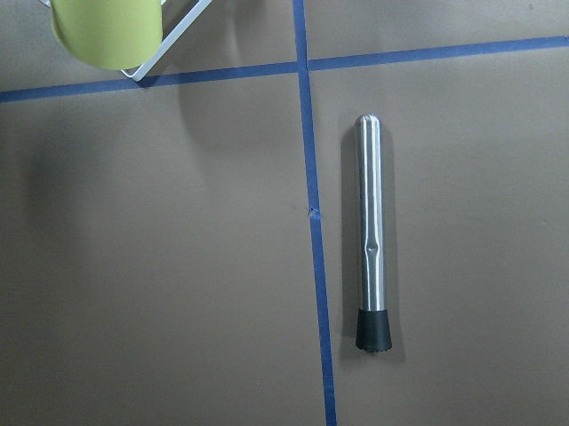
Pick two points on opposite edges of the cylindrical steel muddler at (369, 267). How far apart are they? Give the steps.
Actual span ~ 20.5 cm
Opposite edges: (362, 115), (374, 351)
Span in pixels = sqrt((374 - 362)**2 + (351 - 115)**2) = 236 px
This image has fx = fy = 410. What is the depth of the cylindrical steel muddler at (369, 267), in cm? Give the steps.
Depth = focal length * actual span / span in pixels = 410 * 20.5 / 236 = 35.6 cm
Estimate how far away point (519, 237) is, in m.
0.374
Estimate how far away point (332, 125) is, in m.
0.377
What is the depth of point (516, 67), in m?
0.366
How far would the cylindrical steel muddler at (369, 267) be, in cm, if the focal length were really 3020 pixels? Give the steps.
Depth = focal length * actual span / span in pixels = 3020 * 20.5 / 236 = 262.3 cm
